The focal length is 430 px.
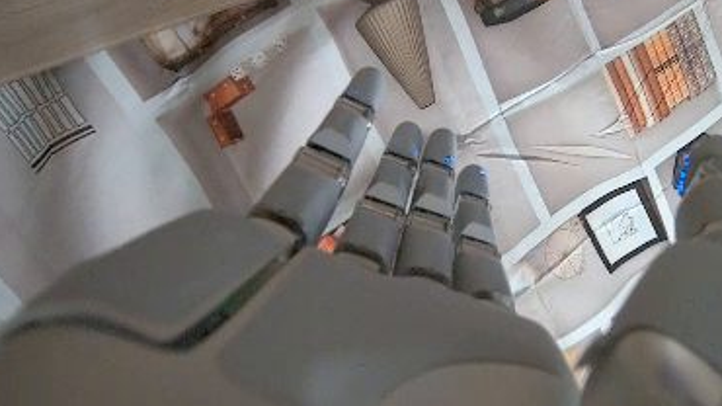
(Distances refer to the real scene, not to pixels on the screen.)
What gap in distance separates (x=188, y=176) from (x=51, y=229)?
0.398ft

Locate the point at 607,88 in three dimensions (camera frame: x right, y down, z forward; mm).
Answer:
(333, -143, 521)

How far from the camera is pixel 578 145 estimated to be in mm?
530

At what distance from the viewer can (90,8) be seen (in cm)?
38.2

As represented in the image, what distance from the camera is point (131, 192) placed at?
1.639ft

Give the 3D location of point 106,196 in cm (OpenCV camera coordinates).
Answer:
(-23.7, -0.8, 49.7)

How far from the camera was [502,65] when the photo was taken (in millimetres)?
508

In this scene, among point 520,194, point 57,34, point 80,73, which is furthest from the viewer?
point 520,194

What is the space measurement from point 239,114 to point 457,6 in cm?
26.8

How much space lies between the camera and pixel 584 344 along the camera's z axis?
0.543 metres

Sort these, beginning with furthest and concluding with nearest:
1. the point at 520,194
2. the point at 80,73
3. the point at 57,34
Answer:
the point at 520,194 > the point at 80,73 > the point at 57,34

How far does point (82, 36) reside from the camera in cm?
42.4

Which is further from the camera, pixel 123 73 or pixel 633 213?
pixel 633 213

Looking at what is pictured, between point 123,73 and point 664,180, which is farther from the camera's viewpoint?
point 664,180

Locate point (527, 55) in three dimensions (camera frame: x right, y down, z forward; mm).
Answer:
(211, -173, 508)

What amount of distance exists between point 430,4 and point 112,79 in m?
0.328

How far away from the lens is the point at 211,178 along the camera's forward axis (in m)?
0.502

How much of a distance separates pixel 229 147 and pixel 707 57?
25.78 inches

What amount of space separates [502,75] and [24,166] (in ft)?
1.609

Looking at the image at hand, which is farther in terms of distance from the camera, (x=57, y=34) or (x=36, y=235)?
(x=36, y=235)

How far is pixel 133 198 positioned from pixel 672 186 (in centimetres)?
66.5

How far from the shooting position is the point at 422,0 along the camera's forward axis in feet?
1.606

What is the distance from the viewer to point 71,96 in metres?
0.478
